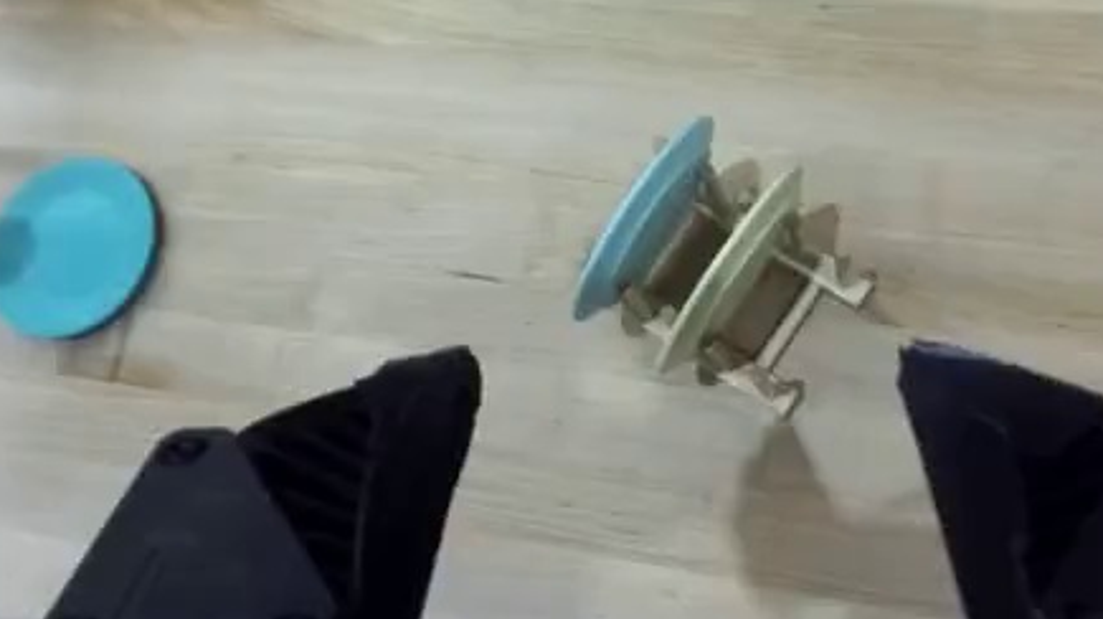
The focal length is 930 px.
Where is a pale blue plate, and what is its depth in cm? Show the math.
Position in the image: (652, 211)
Opposite edges: (581, 318), (712, 122)
Size in pixels = √((712 - 581)² + (318 - 122)²) = 236 px
Actual size ≈ 10.7 cm
Depth = focal length · actual size / size in pixels = 930 · 10.7 / 236 = 42.2 cm
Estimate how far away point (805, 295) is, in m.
0.475
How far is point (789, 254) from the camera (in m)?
0.476
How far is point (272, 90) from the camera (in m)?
0.576
